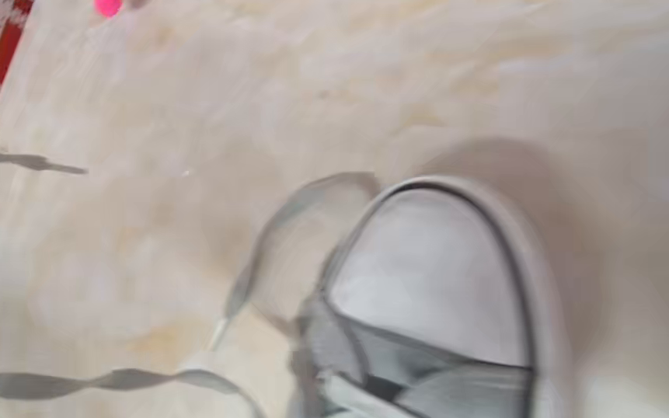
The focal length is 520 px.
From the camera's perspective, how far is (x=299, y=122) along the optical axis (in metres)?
0.279

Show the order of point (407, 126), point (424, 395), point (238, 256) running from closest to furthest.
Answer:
point (424, 395), point (407, 126), point (238, 256)

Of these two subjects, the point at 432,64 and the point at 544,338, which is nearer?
the point at 544,338

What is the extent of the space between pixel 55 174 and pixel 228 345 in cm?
23.5

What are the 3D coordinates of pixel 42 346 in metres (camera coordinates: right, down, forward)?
(-0.209, 0.092, 0.341)

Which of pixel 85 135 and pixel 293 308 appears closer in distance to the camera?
pixel 293 308

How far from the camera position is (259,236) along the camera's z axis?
27.1cm

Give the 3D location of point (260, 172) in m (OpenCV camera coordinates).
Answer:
(-0.042, -0.018, 0.283)

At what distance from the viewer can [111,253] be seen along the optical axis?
1.082ft

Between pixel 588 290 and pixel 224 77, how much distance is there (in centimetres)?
22.4

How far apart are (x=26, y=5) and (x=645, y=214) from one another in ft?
2.032

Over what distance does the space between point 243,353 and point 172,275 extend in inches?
2.79

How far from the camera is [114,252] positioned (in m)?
0.327

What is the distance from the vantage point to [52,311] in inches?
13.61

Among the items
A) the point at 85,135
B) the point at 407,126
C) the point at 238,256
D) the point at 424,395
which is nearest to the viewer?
the point at 424,395

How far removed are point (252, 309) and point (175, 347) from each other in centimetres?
5.6

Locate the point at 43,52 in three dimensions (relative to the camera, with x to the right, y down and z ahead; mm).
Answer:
(-276, -138, 463)

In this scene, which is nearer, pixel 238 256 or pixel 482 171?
pixel 482 171

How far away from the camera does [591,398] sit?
183 millimetres

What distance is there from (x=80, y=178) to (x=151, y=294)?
0.130m

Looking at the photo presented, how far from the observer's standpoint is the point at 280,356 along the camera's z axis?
0.803 ft

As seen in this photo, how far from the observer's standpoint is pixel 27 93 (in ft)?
1.505

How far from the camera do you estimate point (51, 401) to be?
0.320m
